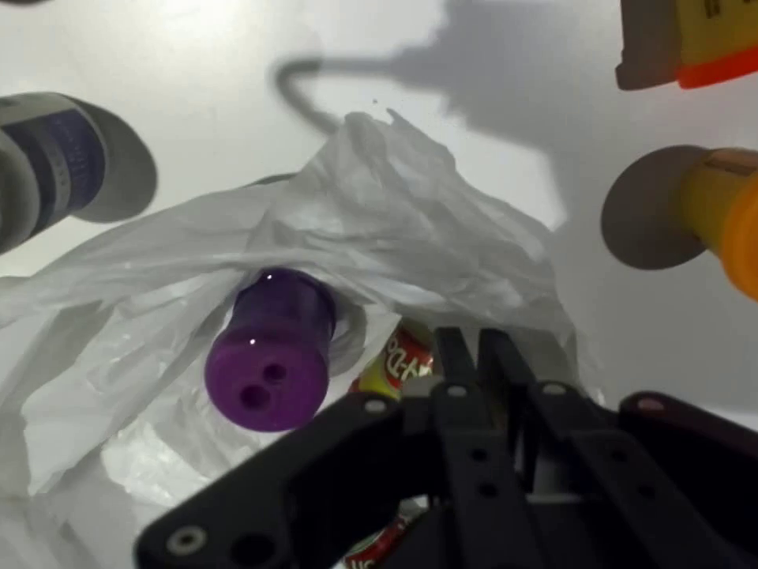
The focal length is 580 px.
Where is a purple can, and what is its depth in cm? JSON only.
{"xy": [270, 352], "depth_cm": 20.2}
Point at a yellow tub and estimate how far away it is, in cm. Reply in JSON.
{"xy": [711, 205], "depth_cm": 20.7}
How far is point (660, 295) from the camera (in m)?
0.258
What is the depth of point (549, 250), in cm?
25.0
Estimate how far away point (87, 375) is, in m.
0.229
